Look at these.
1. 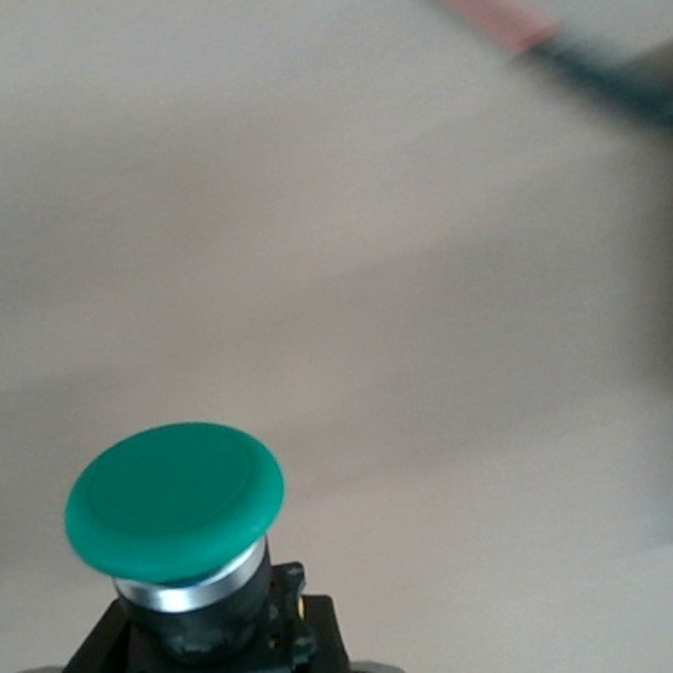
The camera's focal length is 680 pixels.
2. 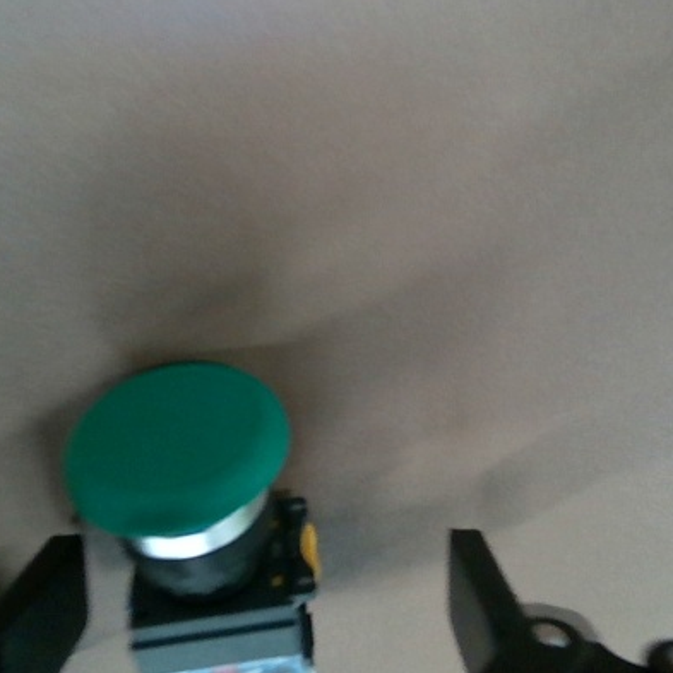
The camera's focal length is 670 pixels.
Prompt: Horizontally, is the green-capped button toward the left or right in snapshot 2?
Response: left

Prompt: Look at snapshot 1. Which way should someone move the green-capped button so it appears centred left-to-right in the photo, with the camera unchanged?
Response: right

